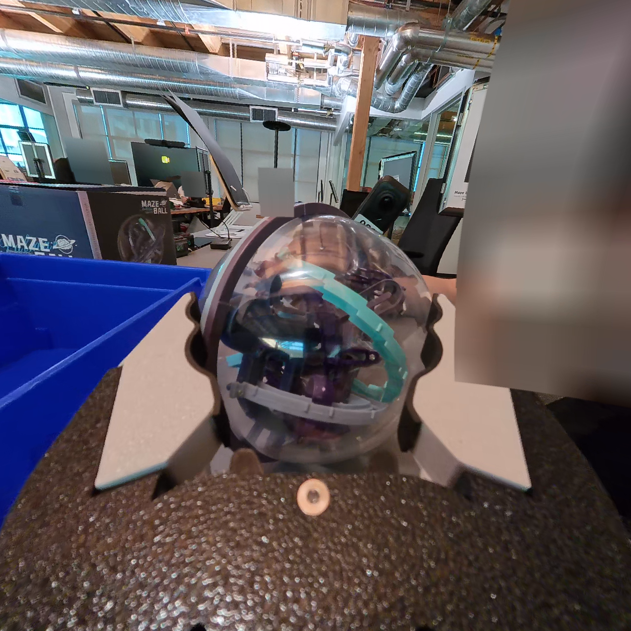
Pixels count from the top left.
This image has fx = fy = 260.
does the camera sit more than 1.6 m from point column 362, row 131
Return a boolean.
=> True
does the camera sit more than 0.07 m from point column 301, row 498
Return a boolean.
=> False
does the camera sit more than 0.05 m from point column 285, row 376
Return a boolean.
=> True
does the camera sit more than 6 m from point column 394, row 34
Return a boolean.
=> False
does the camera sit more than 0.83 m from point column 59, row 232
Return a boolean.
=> False
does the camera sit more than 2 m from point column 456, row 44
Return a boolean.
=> True
